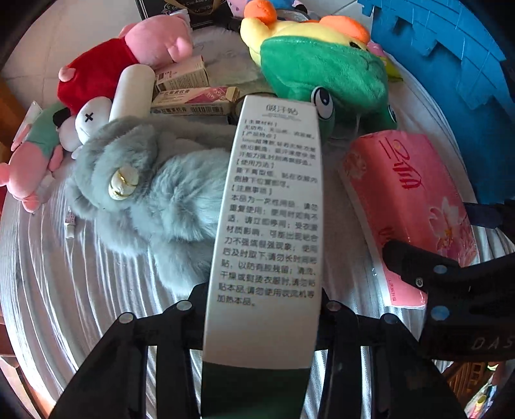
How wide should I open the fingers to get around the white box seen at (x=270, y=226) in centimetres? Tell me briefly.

The white box seen at (x=270, y=226) measures 3.9 cm across.

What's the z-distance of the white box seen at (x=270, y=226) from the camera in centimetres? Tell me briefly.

Measured from the camera, the white box seen at (x=270, y=226) is 7.2 cm away.

